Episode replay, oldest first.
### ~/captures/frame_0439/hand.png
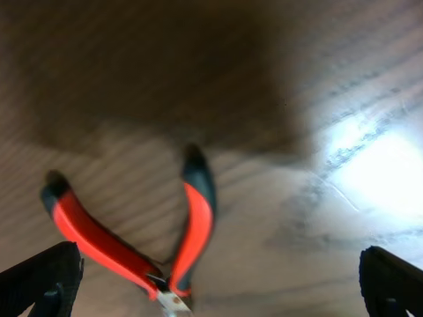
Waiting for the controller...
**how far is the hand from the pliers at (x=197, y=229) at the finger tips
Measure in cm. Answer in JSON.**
{"result_cm": 4}

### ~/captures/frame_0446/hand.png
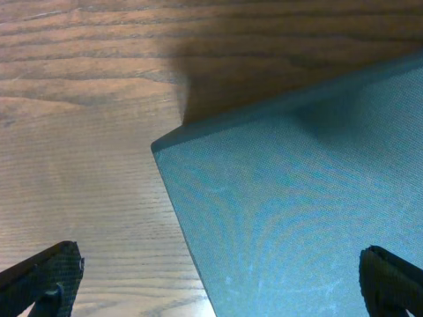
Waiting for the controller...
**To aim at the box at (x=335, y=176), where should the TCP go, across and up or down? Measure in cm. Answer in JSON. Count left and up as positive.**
{"left_cm": -6, "up_cm": 0}

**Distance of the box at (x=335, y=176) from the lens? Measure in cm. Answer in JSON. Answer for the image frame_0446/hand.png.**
{"result_cm": 14}

